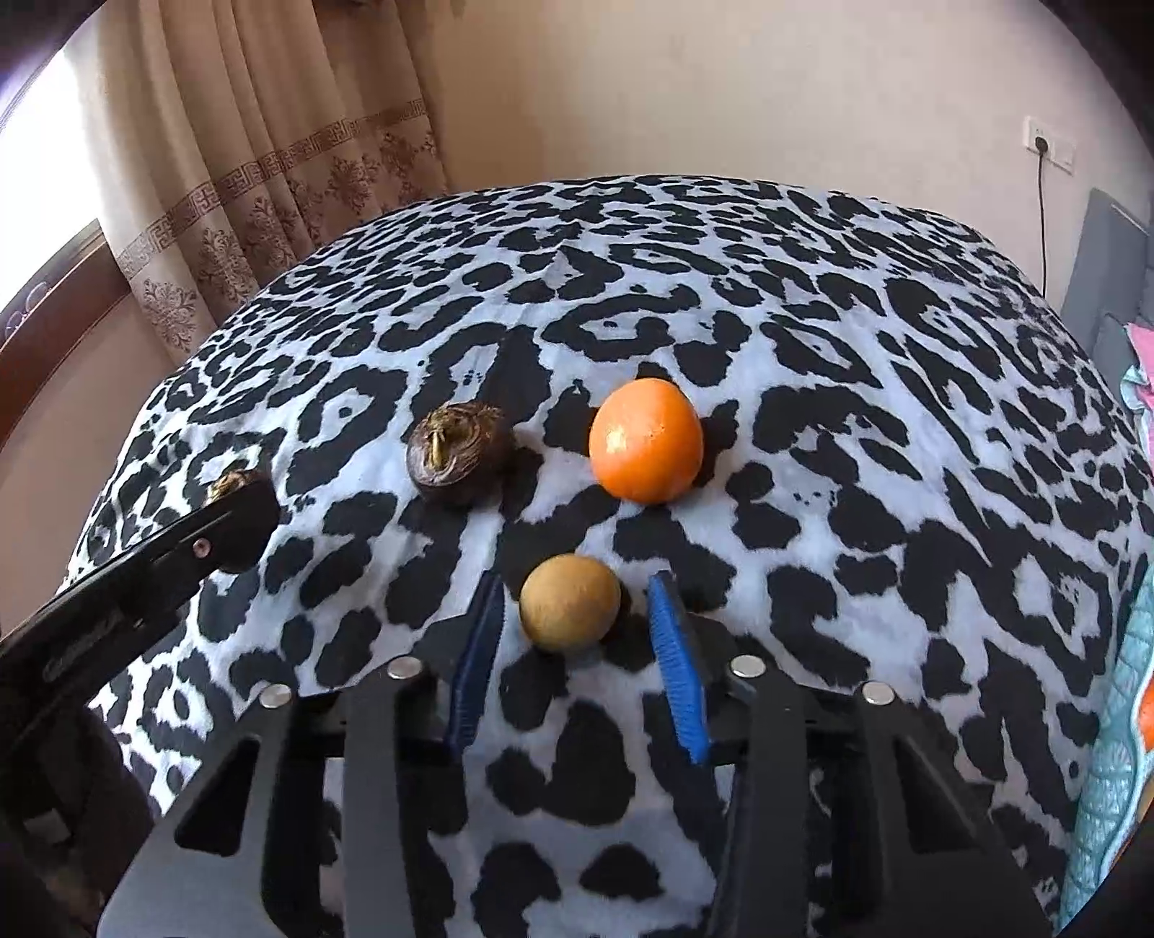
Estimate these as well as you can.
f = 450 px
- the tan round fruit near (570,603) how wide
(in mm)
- It's about 26 mm across.
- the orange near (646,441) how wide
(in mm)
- It's about 36 mm across.
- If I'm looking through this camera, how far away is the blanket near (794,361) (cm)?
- Maybe 16.8 cm.
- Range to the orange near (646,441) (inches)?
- Depth: 5.1 in.
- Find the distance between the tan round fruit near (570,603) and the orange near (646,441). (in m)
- Roughly 0.052 m.
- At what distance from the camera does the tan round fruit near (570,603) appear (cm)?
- 11.0 cm, roughly.
